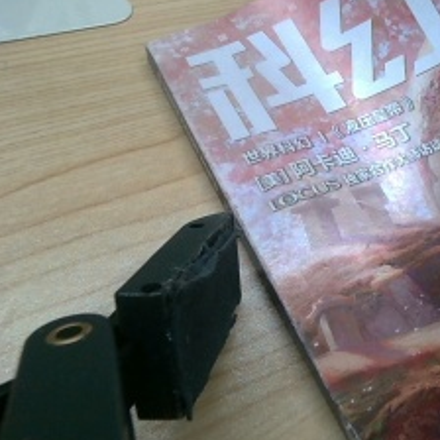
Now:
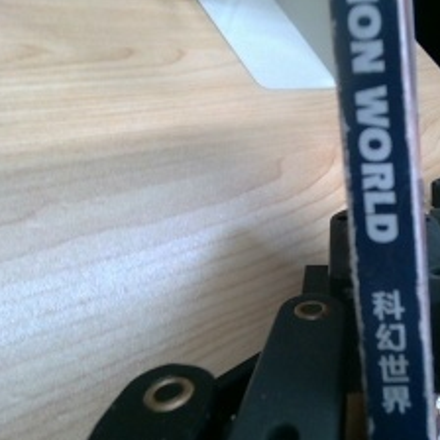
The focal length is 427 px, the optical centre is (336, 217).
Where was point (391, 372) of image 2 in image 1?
moved
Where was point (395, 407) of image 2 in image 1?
moved
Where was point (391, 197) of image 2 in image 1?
moved
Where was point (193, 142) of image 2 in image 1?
hidden
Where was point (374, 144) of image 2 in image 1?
moved
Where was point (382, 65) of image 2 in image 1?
moved
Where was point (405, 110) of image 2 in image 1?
moved
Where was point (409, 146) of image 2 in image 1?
moved
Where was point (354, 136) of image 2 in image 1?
moved
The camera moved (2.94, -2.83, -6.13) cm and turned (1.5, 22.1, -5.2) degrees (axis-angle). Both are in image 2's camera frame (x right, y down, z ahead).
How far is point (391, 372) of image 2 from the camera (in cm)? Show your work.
Same point in image 1: it moved, so can't triangulate
Depth by eye ≈ 5.5 cm
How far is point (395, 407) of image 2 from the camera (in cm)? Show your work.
Same point in image 1: it moved, so can't triangulate
Depth by eye ≈ 5.6 cm
